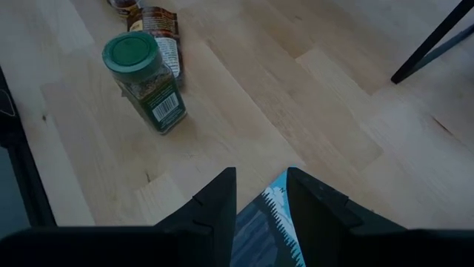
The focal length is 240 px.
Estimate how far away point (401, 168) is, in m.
0.267
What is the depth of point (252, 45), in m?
0.340
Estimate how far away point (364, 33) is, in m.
0.355
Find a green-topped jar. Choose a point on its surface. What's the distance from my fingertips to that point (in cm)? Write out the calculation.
Where the fingertips would meet: at (261, 175), depth ≈ 10.9 cm
Green-topped jar: at (144, 76), depth ≈ 20.0 cm
Forward = object depth - fingertip depth = 20.0 - 10.9 = 9.1 cm
Right of the fingertips ≈ -9.0 cm
Down from the fingertips ≈ -6.7 cm
Total distance = √(forward² + right² + down²) = √(9.1² + (-9.0)² + (-6.7)²) = 14.4 cm
